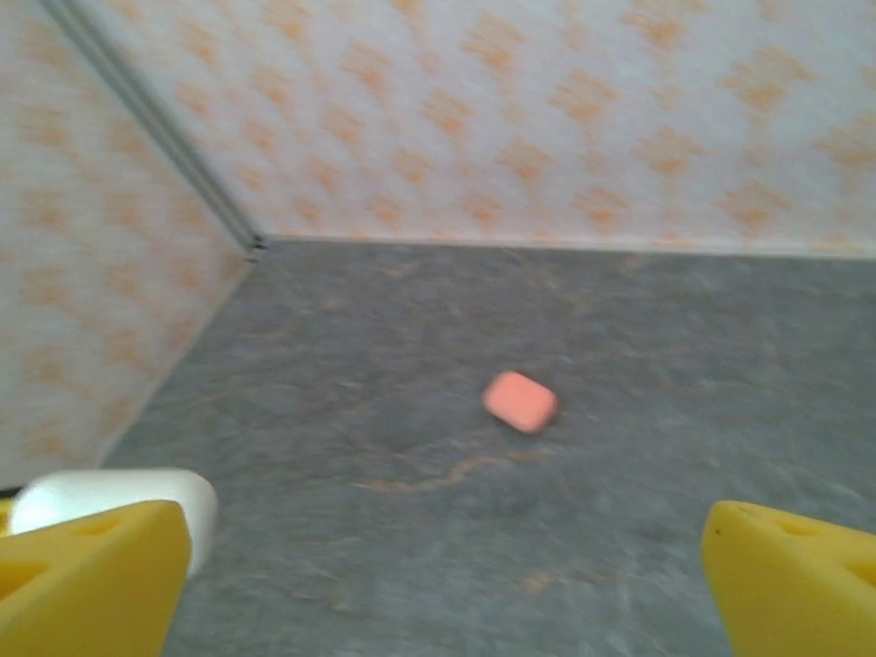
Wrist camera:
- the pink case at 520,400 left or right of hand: Right.
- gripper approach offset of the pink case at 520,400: 32 centimetres.
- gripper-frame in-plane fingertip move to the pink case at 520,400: 7 centimetres right, then 19 centimetres down.
